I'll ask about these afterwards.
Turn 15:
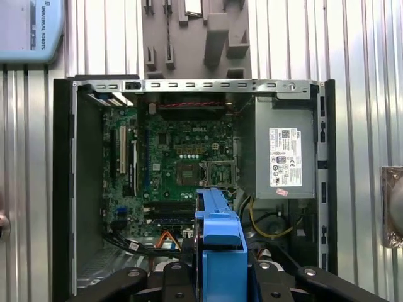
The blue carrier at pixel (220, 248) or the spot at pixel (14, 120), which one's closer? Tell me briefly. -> It looks like the blue carrier at pixel (220, 248) is nearer.
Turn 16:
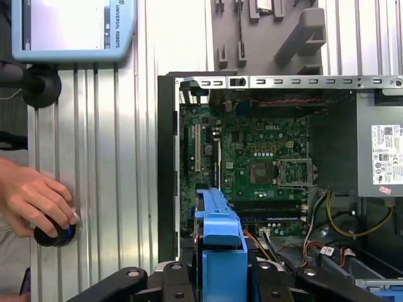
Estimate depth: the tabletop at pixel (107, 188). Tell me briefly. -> It's 19.1 inches away.
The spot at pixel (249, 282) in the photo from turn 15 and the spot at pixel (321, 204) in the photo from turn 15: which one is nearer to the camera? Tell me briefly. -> It's the spot at pixel (249, 282) in the photo from turn 15.
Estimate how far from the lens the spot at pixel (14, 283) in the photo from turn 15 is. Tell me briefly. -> 18.8 inches from the camera.
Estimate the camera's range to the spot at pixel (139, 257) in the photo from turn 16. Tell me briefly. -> The spot at pixel (139, 257) in the photo from turn 16 sits about 18.9 inches away.
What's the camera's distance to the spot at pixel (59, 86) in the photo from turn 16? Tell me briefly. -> Approximately 19.1 inches.
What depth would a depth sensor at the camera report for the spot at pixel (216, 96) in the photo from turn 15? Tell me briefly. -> Somewhere near 12.9 inches.
